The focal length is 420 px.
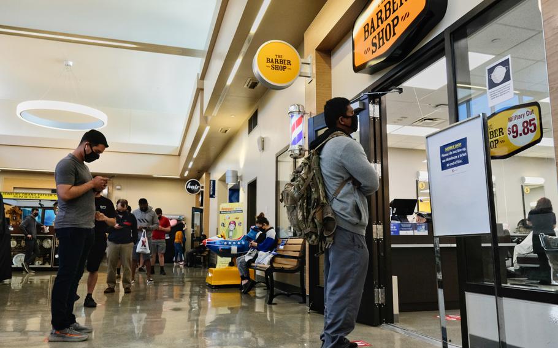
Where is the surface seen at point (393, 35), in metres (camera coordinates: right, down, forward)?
(0.97, -1.17, 3.51)

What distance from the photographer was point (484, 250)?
2.66m

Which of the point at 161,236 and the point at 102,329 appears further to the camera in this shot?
the point at 161,236

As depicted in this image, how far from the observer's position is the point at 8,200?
11.7 m

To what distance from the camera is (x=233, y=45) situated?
21.7 feet

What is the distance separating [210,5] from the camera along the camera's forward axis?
865 cm

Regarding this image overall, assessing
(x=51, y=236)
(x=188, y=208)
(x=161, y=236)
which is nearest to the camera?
(x=161, y=236)

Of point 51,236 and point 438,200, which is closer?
point 438,200

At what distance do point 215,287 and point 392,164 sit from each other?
6884mm

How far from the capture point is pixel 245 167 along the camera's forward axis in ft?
33.7

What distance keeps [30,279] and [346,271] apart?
853cm

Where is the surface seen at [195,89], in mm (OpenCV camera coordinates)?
(-2169, -2217, 10836)

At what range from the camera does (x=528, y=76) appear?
2398 mm

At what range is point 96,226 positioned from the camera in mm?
4887

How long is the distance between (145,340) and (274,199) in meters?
4.44

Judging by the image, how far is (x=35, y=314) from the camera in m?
4.44

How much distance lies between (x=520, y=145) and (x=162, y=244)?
7.98m

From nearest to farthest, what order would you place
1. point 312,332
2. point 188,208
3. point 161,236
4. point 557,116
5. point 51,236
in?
point 557,116, point 312,332, point 161,236, point 51,236, point 188,208

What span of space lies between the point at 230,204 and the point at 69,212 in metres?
6.31

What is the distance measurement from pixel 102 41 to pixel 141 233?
14.0 feet

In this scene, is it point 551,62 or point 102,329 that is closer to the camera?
point 551,62

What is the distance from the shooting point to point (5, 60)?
11680mm

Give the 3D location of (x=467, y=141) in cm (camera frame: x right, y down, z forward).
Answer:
(108, -19, 239)
